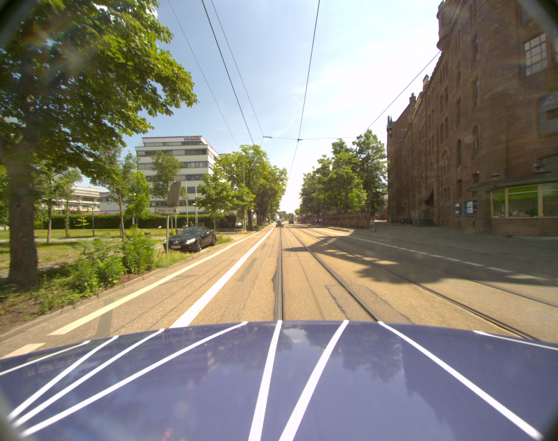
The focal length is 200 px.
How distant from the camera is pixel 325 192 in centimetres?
3810

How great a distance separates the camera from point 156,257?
21.0 ft

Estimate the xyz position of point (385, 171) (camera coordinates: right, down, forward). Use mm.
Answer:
(23222, -11198, 43073)

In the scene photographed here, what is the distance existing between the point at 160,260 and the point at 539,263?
1320 centimetres

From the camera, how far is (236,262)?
8.12m

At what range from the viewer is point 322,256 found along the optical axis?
8849mm

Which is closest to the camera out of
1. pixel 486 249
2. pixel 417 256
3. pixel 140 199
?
pixel 417 256

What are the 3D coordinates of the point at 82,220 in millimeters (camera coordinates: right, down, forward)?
(-37069, -393, 36733)

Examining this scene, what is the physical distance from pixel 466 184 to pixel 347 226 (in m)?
14.0

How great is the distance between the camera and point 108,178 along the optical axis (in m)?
5.32

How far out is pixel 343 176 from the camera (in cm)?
3704

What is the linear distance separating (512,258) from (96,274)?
541 inches

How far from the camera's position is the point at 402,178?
156 ft

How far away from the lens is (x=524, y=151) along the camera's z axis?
40.6ft

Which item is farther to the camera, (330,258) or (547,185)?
(547,185)

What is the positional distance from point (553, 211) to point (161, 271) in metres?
20.1

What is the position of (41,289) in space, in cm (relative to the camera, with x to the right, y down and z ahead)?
(-476, 134, 392)

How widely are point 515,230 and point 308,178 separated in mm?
69194

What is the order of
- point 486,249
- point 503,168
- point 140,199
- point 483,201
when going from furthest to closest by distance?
1. point 140,199
2. point 483,201
3. point 503,168
4. point 486,249

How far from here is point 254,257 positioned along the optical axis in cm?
895

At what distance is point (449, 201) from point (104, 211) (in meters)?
70.3

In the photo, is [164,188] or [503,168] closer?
[503,168]
